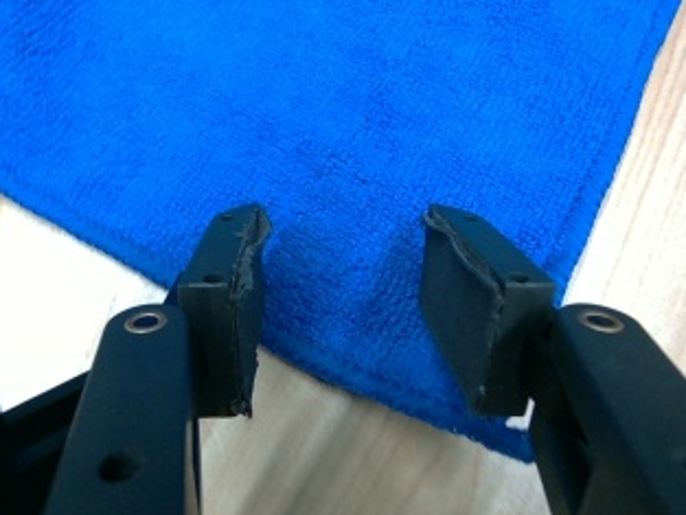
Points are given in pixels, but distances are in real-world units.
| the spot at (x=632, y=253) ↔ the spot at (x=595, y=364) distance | 2.8 inches |
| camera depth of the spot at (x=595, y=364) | 2.5 inches |
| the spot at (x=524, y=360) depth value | 3.1 inches |
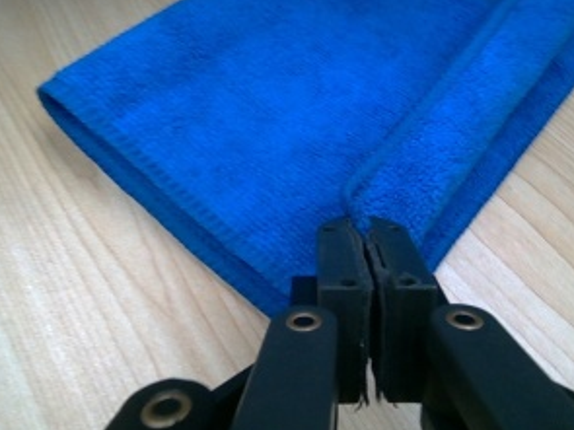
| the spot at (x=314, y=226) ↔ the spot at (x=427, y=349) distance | 2.1 inches |
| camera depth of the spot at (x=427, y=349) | 2.7 inches |
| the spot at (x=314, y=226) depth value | 4.6 inches |
